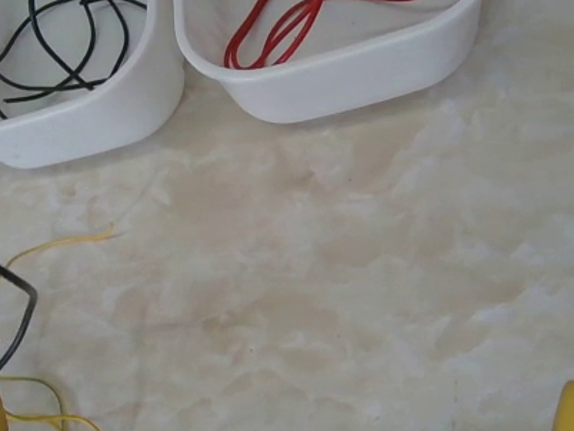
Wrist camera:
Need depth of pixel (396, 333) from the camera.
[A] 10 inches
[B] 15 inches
A
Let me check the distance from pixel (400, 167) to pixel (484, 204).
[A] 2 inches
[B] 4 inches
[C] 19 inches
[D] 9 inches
A
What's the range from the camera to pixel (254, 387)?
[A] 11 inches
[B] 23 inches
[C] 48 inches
A
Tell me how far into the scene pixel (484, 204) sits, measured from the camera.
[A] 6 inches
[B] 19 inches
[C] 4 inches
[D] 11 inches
D
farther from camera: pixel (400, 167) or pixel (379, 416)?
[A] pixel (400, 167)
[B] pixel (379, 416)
A
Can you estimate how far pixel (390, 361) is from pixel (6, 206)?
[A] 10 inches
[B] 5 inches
A
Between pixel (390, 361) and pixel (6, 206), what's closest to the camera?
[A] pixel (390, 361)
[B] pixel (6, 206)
A
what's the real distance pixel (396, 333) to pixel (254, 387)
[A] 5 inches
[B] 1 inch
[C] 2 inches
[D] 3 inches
D
